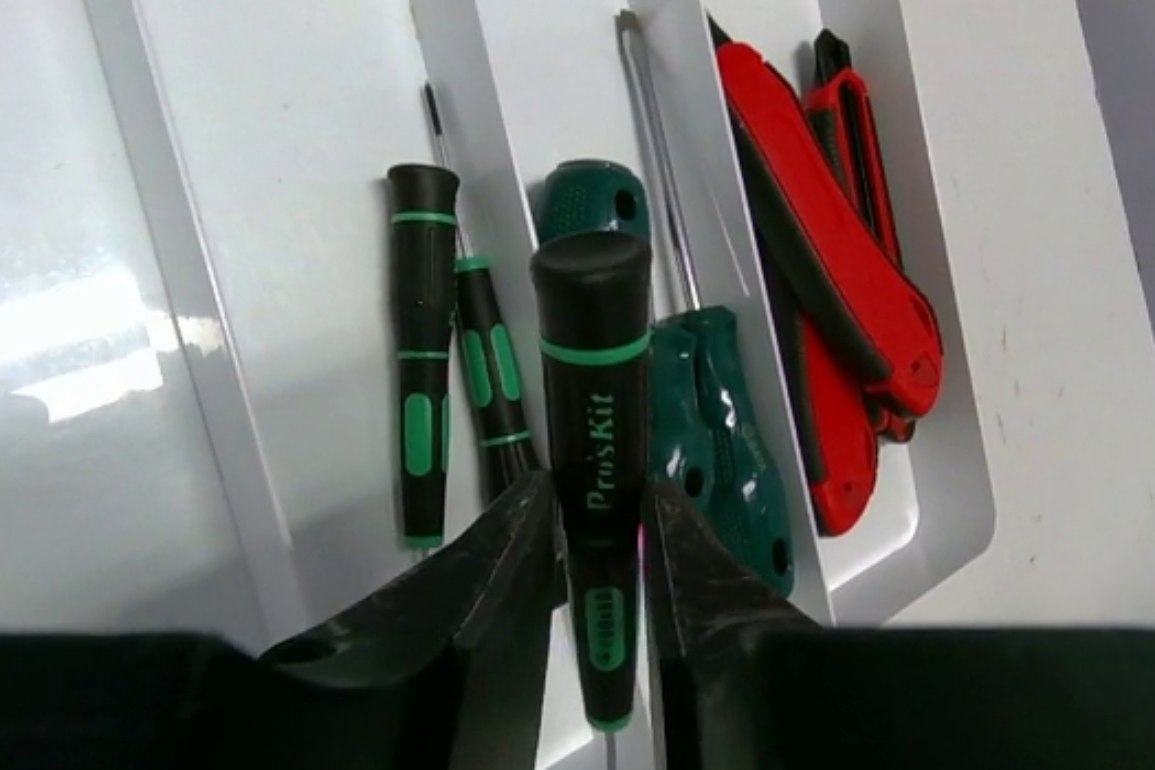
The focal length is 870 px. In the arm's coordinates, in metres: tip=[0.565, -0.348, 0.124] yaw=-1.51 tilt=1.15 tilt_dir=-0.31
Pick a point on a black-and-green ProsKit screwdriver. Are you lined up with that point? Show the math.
Black-and-green ProsKit screwdriver: pixel (592, 412)
Going straight down, the gripper lands at: (382, 499)
Error right in the picture ≈ -0.017 m, ignoring height (the point only appears right of the landing spot because of the viewpoint)
Error up in the picture ≈ 0.011 m
Picture right, in the arm's axes = (cos(yaw), sin(yaw)) = (cos(-1.51), sin(-1.51)) = (0.061, -0.998)
Picture up, in the arm's axes = (-sin(yaw), cos(yaw)) = (0.998, 0.061)
Move = error right · picture right + error up · picture up = -0.017 · (0.061, -0.998) + 0.011 · (0.998, 0.061) = (0.010, 0.018) m
New position = tip + move = (0.565, -0.348) + (0.010, 0.018) = (0.575, -0.330) m
Distance to move = √(0.010² + 0.018²) = 0.021 m
Lined up (within 0.02 m)? 0.021 ≥ 0.02, so no
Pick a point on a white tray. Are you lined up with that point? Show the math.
White tray: pixel (962, 438)
Going straight down, the gripper lands at: (382, 499)
Error right in the picture ≈ 0.227 m
Error up in the picture ≈ 0.027 m
Picture right, in the arm's axes = (cos(yaw), sin(yaw)) = (cos(-1.51), sin(-1.51)) = (0.061, -0.998)
Picture up, in the arm's axes = (-sin(yaw), cos(yaw)) = (0.998, 0.061)
Move = error right · picture right + error up · picture up = 0.227 · (0.061, -0.998) + 0.027 · (0.998, 0.061) = (0.041, -0.225) m
New position = tip + move = (0.565, -0.348) + (0.041, -0.225) = (0.606, -0.573) m
Distance to move = √(0.041² + (-0.225)²) = 0.229 m
Lined up (within 0.02 m)? 0.229 ≥ 0.02, so no
